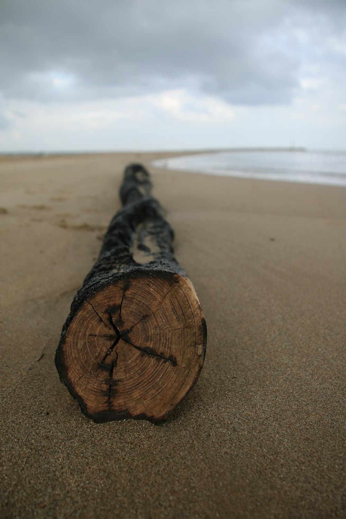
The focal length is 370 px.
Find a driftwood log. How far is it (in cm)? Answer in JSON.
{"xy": [134, 317], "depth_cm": 74.2}
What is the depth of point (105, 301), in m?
0.741
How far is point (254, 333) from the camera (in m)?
1.054
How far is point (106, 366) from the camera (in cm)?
74.4
